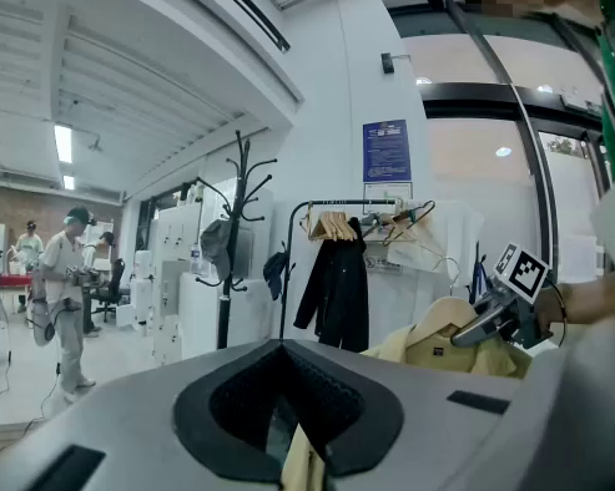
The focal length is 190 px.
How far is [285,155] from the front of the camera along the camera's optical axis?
1.545 meters

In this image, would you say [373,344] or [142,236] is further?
[142,236]

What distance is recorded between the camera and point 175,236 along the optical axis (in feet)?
4.740

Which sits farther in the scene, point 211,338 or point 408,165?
point 408,165

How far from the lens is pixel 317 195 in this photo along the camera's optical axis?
4.477 ft

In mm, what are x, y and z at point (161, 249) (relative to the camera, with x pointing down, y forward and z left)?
(41, 1555, 1460)

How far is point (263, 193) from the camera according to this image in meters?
1.327

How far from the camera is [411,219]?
871mm

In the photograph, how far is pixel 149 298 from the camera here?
88.09 inches

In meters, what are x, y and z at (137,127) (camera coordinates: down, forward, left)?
(-1.532, 1.561, 2.059)

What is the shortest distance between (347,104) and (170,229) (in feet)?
6.314

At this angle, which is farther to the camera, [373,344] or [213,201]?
[213,201]

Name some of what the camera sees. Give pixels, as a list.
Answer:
- yellow strip [305,479]
- wooden hanger [454,310]

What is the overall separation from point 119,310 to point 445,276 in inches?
157.37

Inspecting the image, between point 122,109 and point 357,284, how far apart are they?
2771 mm

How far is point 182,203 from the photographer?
1.496 m

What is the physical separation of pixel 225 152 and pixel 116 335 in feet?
10.081

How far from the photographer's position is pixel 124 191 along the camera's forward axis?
332.5cm
